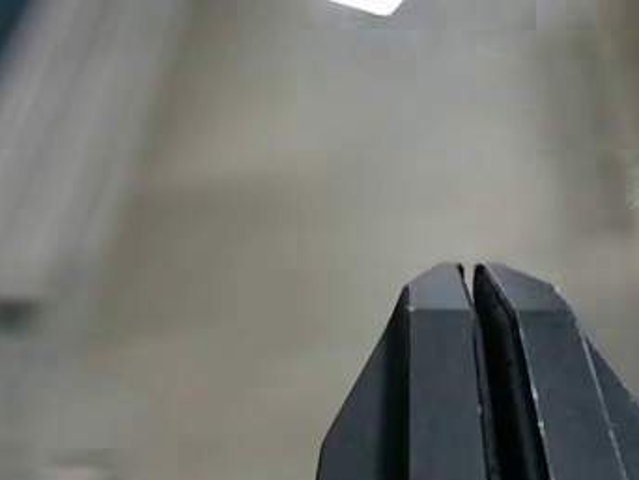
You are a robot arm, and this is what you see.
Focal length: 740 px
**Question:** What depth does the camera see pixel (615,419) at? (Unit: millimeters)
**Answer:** ~65 millimeters

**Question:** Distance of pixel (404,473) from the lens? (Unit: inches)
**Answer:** ~2.4 inches

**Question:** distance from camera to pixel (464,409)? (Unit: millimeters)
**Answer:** ~65 millimeters

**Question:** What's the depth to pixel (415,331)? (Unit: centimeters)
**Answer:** ~7.4 centimeters

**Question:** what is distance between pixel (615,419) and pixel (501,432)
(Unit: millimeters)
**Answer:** ~11 millimeters

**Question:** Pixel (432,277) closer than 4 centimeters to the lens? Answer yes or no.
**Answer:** no

